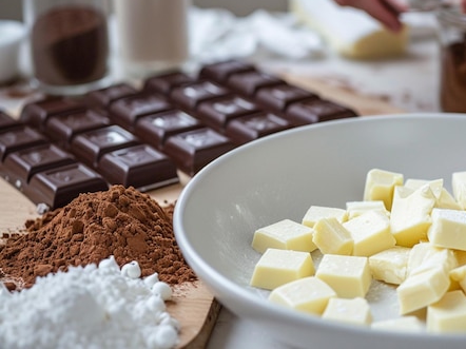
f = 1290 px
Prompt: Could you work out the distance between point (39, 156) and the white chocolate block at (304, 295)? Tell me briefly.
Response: It's about 0.243 m.

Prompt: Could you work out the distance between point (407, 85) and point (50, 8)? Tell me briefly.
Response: It's about 0.264 m.

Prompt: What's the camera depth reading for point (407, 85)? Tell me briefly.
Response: Roughly 0.952 m from the viewpoint.

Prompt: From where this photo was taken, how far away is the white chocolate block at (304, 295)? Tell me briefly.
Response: Approximately 0.583 m.

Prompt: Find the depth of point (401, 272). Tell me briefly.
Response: I'd estimate 0.613 m.

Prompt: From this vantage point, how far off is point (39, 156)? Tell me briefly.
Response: 0.755 m.

